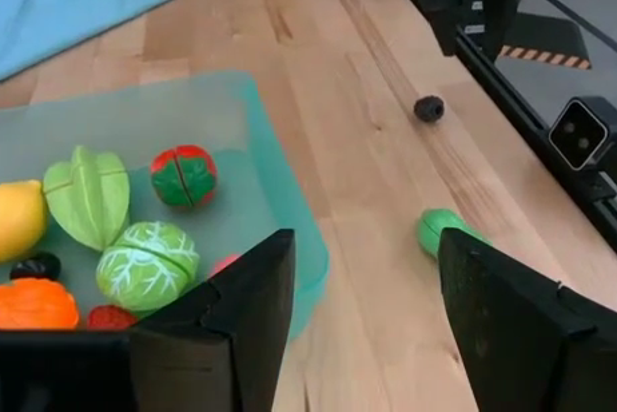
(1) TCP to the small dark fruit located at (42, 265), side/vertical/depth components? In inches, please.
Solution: 6.9 in to the left; 3.1 in down; 4.7 in forward
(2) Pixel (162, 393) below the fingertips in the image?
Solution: yes
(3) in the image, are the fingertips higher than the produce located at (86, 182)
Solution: no
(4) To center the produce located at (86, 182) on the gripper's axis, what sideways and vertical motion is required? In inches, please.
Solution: 6.3 in to the left; 1.6 in down
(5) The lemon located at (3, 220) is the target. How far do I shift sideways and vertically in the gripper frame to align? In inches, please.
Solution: 7.9 in to the left; 2.2 in down
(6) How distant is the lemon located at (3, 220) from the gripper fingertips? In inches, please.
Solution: roughly 9.7 in
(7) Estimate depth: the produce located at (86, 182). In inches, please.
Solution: roughly 10.5 in
